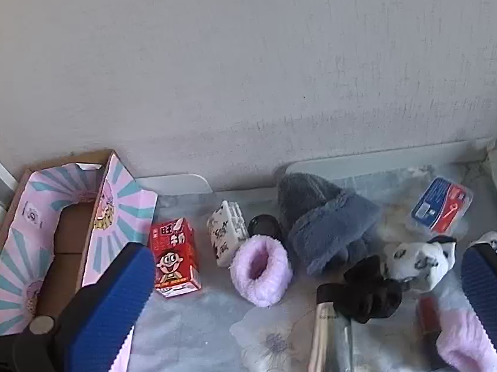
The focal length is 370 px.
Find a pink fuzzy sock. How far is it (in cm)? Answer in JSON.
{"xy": [262, 274], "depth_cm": 32.6}
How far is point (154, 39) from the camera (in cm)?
30.6
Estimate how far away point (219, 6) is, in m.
0.29
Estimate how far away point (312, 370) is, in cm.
27.7
